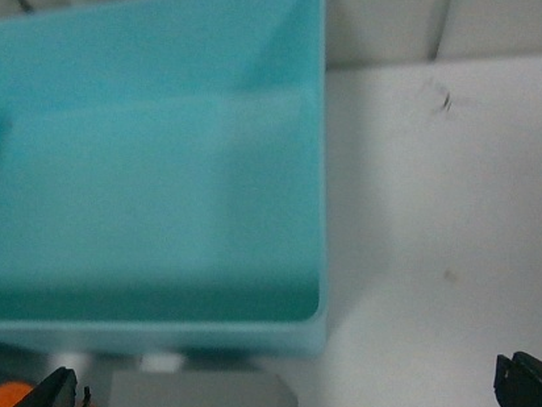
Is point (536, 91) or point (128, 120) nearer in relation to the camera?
point (536, 91)

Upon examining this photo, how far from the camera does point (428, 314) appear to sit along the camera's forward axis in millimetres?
337

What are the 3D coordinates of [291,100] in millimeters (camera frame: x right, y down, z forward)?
(16, -81, 432)

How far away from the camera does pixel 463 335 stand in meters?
0.328

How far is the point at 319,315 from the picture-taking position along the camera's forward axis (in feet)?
0.797

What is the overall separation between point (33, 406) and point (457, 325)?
0.979ft

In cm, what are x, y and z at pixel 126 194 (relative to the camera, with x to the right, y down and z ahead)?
(-11.6, -0.8, 41.7)

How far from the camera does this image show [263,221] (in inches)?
15.12

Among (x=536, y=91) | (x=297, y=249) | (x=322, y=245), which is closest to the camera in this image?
(x=322, y=245)

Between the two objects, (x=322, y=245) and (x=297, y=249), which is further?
(x=297, y=249)

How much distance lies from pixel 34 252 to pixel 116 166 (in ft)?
0.316

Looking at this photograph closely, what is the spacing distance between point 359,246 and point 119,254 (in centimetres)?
17.8

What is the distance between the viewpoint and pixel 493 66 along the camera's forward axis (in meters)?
0.419

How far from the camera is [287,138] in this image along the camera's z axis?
0.415m

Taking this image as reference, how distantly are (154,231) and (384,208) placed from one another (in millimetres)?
170

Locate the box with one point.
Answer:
[66, 319]

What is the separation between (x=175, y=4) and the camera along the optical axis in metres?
0.372

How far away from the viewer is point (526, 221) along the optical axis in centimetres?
35.6
